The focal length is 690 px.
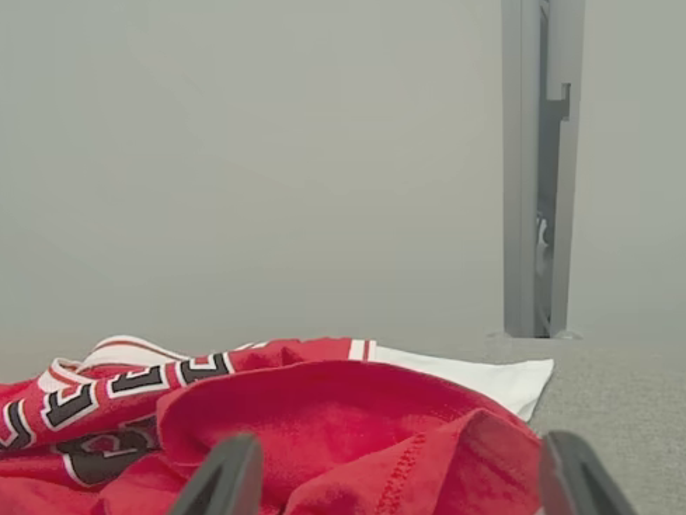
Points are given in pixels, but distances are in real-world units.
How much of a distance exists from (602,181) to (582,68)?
0.109 meters

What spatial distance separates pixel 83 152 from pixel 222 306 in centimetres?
24.5

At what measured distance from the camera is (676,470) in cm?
28.9

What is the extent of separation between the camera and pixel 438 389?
0.255 m

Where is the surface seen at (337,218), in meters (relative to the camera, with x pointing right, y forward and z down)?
(-0.006, 0.817, -0.042)

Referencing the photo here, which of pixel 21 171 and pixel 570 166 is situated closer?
pixel 570 166

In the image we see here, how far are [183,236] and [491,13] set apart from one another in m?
0.439

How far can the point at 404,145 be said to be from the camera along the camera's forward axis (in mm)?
766

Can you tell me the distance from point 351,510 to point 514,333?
609mm

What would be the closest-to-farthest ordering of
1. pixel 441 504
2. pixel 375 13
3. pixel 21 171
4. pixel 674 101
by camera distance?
pixel 441 504, pixel 674 101, pixel 375 13, pixel 21 171

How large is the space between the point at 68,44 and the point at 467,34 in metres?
0.456

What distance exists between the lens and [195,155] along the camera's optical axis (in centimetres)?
85.4

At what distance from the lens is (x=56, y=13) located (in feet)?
2.808

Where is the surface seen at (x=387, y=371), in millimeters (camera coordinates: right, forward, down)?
(17, 264, 44)

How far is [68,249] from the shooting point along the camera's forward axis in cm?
96.1

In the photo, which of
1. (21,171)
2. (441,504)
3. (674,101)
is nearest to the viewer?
(441,504)

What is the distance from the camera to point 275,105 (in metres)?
0.802

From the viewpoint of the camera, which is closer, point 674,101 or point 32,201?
point 674,101

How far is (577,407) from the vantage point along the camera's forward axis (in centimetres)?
35.6

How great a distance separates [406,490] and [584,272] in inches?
23.28

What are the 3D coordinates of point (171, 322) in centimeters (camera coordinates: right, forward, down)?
(-22.3, 92.3, 8.6)

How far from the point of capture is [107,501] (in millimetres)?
253

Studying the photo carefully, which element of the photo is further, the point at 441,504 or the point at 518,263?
the point at 518,263
